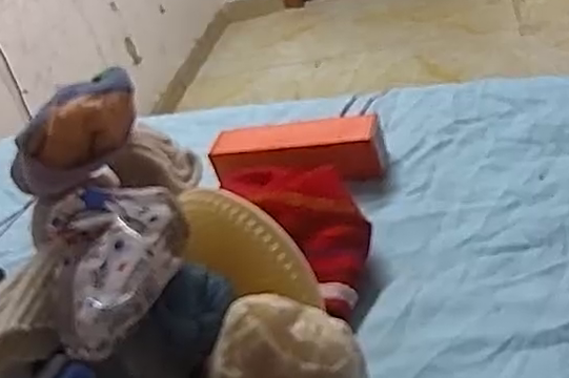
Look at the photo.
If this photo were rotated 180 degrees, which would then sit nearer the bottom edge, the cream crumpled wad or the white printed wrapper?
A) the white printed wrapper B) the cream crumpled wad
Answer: A
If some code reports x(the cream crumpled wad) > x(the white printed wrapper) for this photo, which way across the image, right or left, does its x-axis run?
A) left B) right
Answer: B
